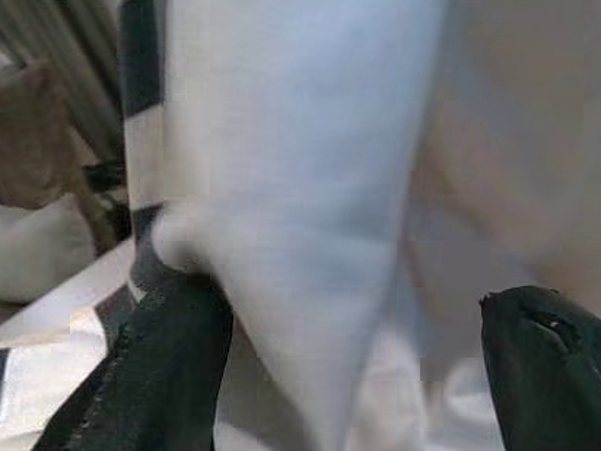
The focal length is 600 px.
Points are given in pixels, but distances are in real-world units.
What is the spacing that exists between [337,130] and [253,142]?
0.50 inches

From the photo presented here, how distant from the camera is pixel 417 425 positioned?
5.40 inches

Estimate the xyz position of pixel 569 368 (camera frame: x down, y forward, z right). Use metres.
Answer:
(0.018, 0.070, 0.033)

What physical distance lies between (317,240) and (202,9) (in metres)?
0.035

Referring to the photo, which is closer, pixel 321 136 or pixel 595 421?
pixel 595 421

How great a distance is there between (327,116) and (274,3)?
16 mm

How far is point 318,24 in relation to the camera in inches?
3.24

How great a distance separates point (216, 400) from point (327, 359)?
0.018 metres

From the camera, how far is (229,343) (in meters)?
0.090

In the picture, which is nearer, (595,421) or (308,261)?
(595,421)

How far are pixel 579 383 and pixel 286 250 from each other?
0.041 metres

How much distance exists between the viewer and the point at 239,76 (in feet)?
0.262

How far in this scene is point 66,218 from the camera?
0.972 meters

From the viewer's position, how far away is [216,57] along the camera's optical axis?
80 mm

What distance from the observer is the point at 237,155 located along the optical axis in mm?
81

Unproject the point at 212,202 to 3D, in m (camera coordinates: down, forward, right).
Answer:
(-0.003, 0.080, -0.012)

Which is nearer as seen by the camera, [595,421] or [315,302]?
[595,421]

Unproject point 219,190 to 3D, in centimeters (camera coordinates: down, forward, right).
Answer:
(-0.5, 8.0, -1.1)

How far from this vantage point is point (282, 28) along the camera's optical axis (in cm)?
8.1

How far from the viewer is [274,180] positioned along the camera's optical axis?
0.082 metres

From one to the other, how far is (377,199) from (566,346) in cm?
3.5
